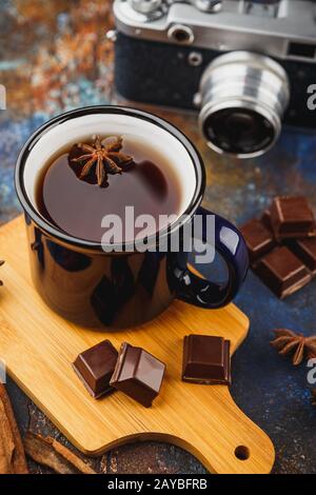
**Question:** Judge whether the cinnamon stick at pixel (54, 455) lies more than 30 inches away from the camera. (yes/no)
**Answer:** no

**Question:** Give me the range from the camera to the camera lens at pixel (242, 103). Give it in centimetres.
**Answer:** I'd say 52.9 centimetres.

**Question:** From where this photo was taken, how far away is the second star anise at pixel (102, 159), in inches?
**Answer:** The depth is 18.5 inches.

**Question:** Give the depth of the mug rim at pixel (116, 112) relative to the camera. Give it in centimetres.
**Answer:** It's roughly 48.2 centimetres from the lens.

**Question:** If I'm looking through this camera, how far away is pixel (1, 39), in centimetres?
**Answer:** Approximately 60.2 centimetres.

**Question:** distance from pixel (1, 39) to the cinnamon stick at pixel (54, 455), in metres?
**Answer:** 0.238 metres or so.

